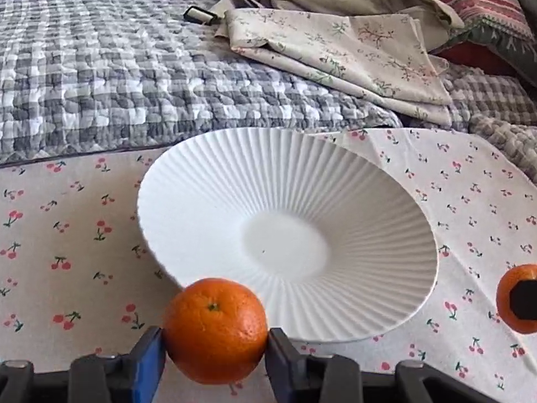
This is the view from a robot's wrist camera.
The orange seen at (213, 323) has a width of 3.7 centimetres.
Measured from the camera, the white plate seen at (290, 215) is 32.7 centimetres away.
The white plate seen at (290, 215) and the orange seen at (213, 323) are 20.4 centimetres apart.
